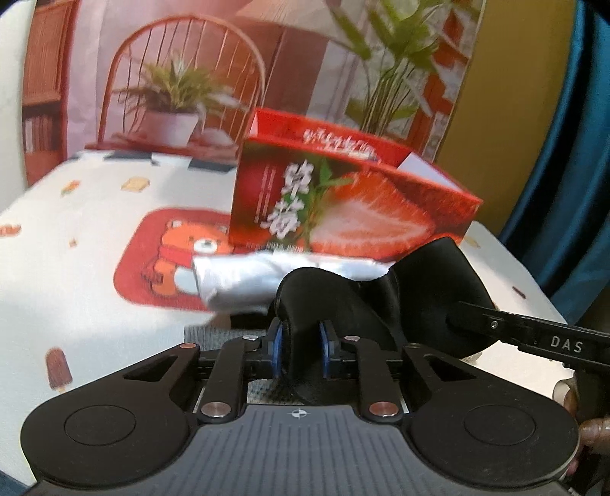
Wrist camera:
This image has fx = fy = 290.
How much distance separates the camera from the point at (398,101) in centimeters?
63.2
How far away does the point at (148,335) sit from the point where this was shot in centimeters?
20.1
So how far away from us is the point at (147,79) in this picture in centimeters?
52.0
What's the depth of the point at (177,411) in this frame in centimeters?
5.5
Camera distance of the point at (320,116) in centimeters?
64.9
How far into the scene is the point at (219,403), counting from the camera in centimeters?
6.1
